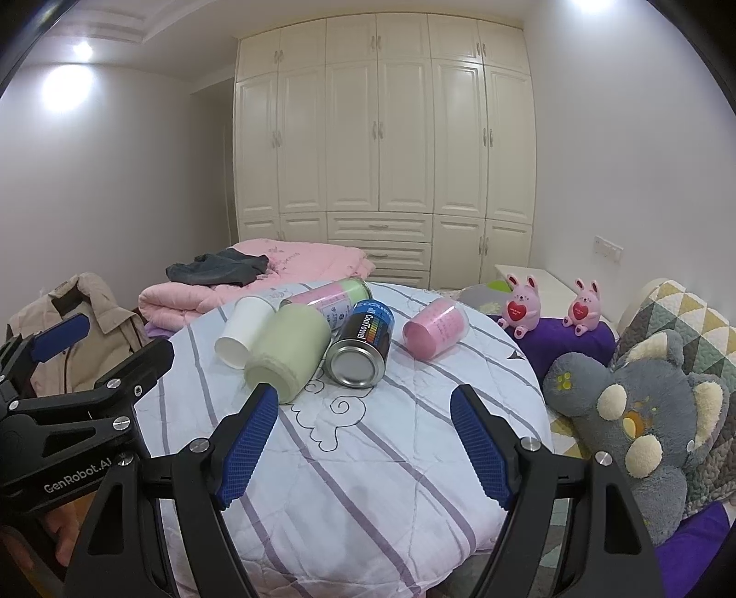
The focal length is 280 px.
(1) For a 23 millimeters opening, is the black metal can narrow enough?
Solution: No
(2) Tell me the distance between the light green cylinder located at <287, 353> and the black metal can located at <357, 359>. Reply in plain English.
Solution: Going straight from the light green cylinder located at <287, 353> to the black metal can located at <357, 359> covers 71 millimeters.
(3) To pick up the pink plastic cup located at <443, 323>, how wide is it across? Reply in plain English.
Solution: The real-world width of the pink plastic cup located at <443, 323> is close to 58 millimeters.
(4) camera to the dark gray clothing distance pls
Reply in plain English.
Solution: In camera coordinates, the dark gray clothing has a depth of 1106 millimeters.
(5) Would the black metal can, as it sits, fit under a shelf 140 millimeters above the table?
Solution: Yes
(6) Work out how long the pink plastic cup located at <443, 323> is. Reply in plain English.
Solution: Measured end to end, the pink plastic cup located at <443, 323> is approximately 91 millimeters.
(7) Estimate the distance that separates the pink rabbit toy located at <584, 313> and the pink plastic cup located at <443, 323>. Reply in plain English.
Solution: The distance from the pink rabbit toy located at <584, 313> to the pink plastic cup located at <443, 323> is 628 millimeters.
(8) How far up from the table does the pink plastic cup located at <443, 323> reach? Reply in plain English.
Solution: The pink plastic cup located at <443, 323> stands 55 millimeters high.
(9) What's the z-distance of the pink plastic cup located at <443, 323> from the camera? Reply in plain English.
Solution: From the viewpoint of this photo, the pink plastic cup located at <443, 323> is 342 millimeters away.
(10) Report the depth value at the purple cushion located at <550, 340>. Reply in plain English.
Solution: The purple cushion located at <550, 340> sits 662 millimeters from the camera.
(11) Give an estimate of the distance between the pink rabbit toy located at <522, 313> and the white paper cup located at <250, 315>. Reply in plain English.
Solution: The pink rabbit toy located at <522, 313> and the white paper cup located at <250, 315> are 640 millimeters apart.
